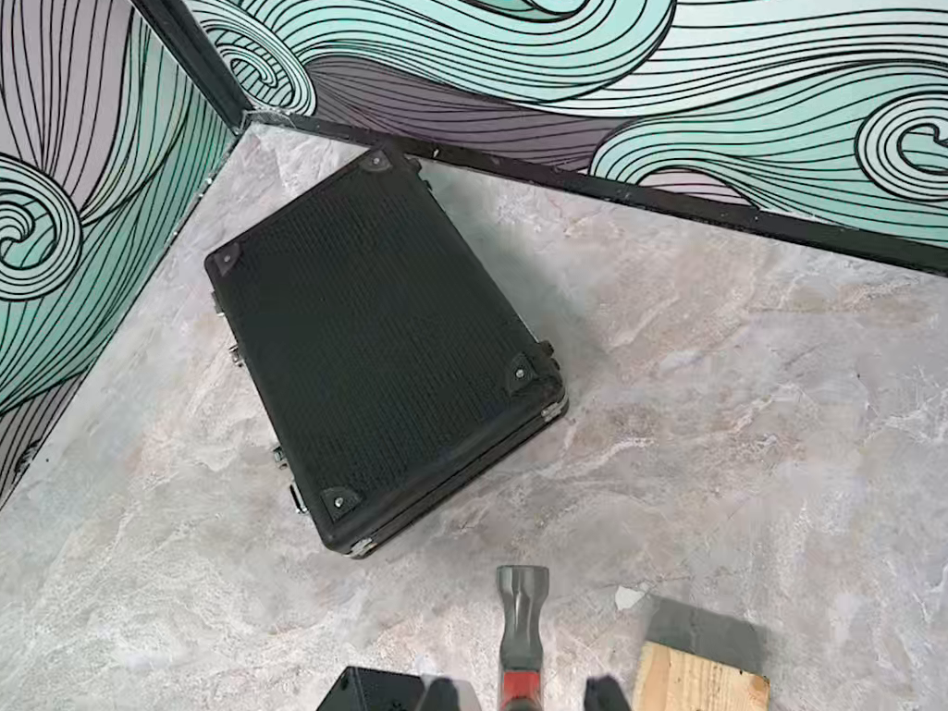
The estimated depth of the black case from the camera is 0.489m.
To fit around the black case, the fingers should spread 0.204m.
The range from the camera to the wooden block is 0.379m.
